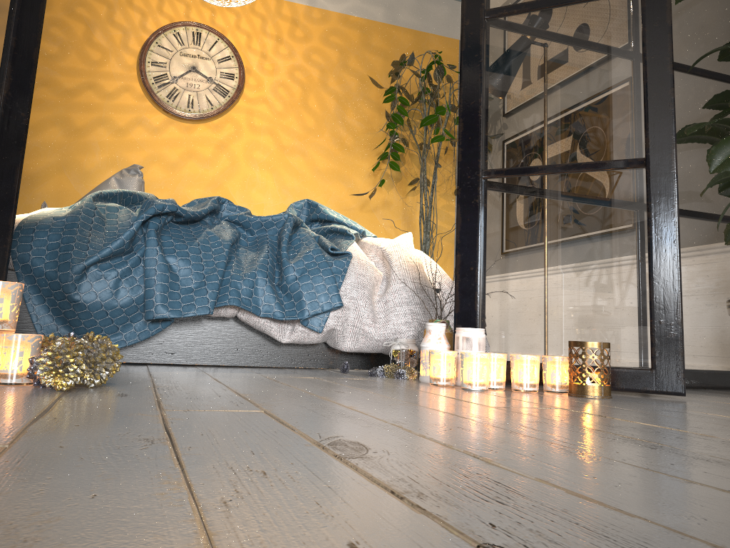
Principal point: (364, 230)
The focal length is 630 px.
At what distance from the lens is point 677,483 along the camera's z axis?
1.98ft

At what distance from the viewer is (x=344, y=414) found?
39.4 inches

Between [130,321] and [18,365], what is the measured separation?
2.75 feet

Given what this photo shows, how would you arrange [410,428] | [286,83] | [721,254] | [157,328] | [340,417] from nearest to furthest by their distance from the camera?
[410,428] → [340,417] → [157,328] → [721,254] → [286,83]

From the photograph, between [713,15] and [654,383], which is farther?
[713,15]

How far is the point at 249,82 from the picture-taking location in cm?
462

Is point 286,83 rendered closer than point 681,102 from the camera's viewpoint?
No

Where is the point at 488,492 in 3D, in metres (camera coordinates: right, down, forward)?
(0.10, 0.22, 0.53)

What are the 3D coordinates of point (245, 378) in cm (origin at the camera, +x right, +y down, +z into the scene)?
(-32, 40, 170)

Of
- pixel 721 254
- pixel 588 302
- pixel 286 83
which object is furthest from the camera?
pixel 286 83

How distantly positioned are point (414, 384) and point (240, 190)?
9.78 feet

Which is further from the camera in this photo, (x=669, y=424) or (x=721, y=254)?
(x=721, y=254)

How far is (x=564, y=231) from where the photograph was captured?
1.89m

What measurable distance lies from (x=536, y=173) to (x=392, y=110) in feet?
8.72

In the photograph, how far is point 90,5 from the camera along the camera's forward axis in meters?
4.31

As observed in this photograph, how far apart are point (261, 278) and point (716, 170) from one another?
1.44 m

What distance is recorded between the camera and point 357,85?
16.1ft

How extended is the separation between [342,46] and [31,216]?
10.7ft

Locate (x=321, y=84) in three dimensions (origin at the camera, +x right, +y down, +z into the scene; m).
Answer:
(-0.33, -1.12, 4.81)

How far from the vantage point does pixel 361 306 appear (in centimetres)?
222

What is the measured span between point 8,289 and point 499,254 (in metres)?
1.33

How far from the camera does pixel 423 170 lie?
14.8ft

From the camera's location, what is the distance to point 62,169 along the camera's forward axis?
4.10m
